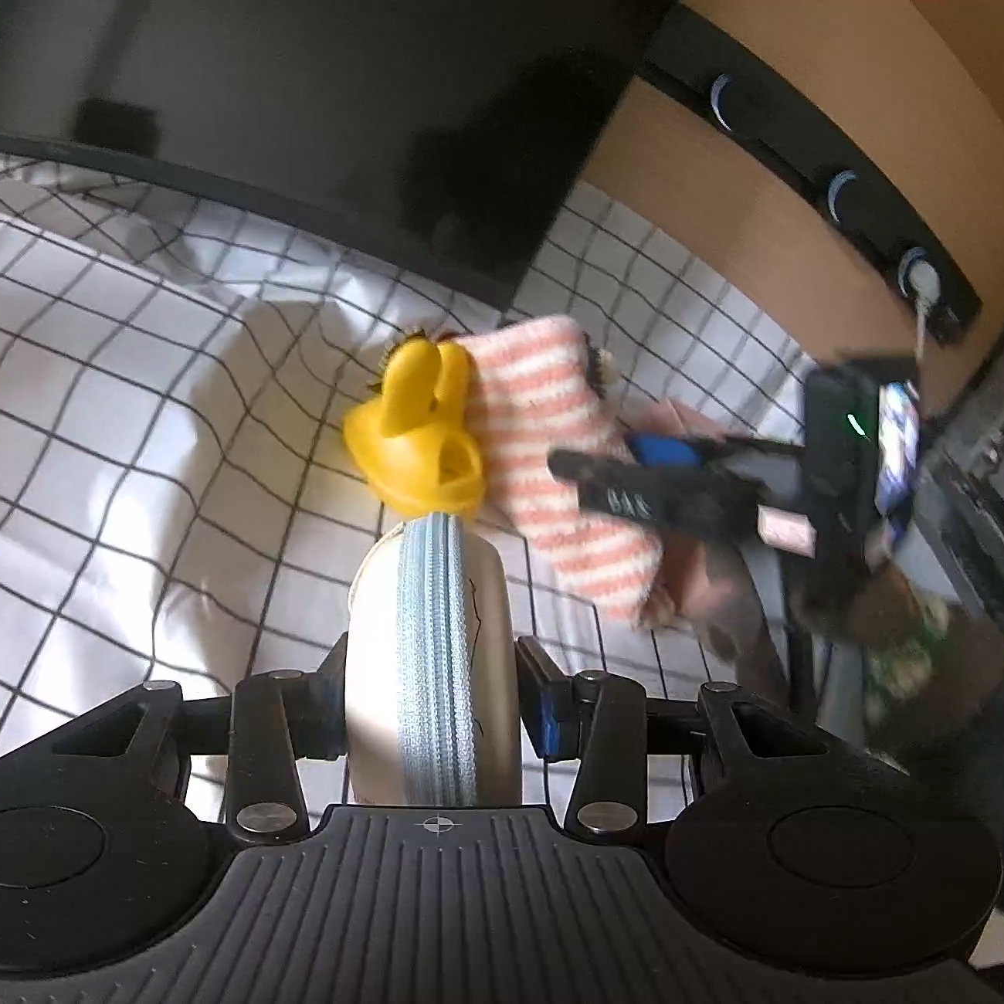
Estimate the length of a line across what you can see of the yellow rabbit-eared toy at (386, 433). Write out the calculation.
True size: about 7.1 cm
Endpoints: (344, 439), (462, 424)
Apparent size = sqrt((462 - 344)^2 + (439 - 424)^2) = 119 px
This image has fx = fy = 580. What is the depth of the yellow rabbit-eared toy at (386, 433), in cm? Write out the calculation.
Distance = focal length * true size / apparent size = 580 * 7.1 / 119 = 34.6 cm
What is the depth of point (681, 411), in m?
0.485
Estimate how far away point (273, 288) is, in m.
0.390
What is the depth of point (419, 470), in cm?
31.4
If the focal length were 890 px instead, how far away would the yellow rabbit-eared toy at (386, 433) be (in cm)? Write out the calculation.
Distance = focal length * true size / apparent size = 890 * 7.1 / 119 = 53.1 cm
